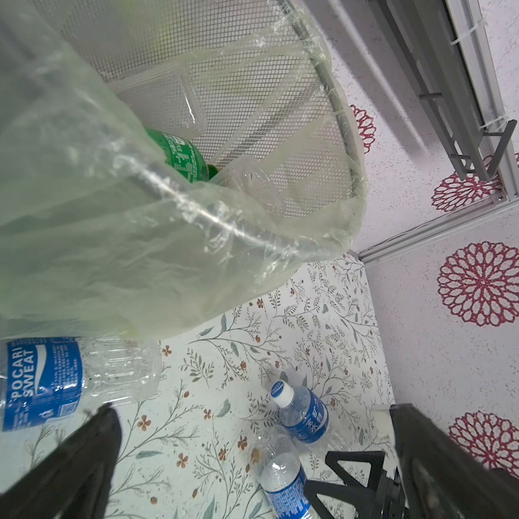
Would the gripper have to move left or right to meet the green bottle seen at x=181, y=154?
left
How far forward until the jaws are level with the green bottle seen at x=181, y=154? (Unit: cm)
~18.3 cm
Where is the green bottle seen at x=181, y=154 vertically relative to where my hand is pointing, in the wrist camera image? (Unit: cm)
5.1 cm up
